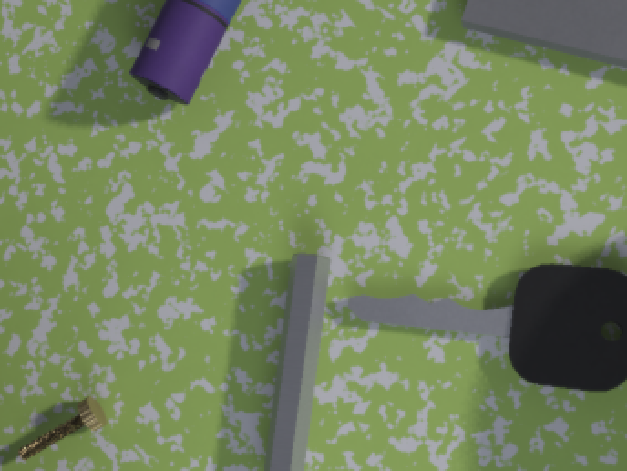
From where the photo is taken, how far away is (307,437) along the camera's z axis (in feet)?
0.715

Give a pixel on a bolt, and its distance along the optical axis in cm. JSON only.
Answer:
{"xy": [84, 417], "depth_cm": 22.5}

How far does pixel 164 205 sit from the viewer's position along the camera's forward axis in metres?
0.237

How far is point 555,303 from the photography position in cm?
21.4

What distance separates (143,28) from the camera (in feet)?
0.805

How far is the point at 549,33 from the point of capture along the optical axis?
22.2 centimetres

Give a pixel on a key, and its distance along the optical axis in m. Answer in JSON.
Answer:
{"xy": [540, 324], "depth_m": 0.213}
